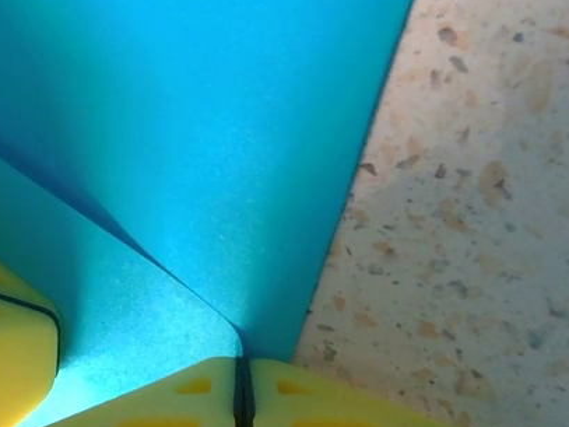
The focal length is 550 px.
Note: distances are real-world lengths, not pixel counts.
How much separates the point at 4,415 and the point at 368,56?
7.9cm

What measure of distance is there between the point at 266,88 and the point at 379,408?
0.047 metres

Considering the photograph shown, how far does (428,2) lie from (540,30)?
1.3 cm

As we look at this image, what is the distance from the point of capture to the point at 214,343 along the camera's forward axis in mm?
97

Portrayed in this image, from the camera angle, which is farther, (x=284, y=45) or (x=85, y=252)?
(x=85, y=252)

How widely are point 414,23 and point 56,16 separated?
6.3 centimetres

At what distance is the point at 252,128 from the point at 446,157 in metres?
0.029

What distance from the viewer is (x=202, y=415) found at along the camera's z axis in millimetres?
70

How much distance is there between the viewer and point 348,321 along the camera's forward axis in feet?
0.286

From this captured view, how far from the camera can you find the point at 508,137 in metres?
0.070

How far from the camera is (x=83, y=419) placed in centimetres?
6.7

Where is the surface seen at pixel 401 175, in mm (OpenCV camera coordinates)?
(16, -5, 77)

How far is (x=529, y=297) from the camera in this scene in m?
0.075

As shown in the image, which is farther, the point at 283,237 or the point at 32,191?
the point at 32,191

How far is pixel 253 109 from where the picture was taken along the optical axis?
8.3cm

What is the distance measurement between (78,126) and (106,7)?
23 mm

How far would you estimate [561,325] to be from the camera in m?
0.074

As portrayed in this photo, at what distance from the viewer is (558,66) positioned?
66 mm

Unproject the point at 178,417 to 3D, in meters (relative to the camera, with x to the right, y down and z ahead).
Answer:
(-0.014, 0.026, 0.070)

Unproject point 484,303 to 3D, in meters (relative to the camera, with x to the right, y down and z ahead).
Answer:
(0.027, 0.012, 0.078)

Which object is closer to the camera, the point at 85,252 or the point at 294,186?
the point at 294,186
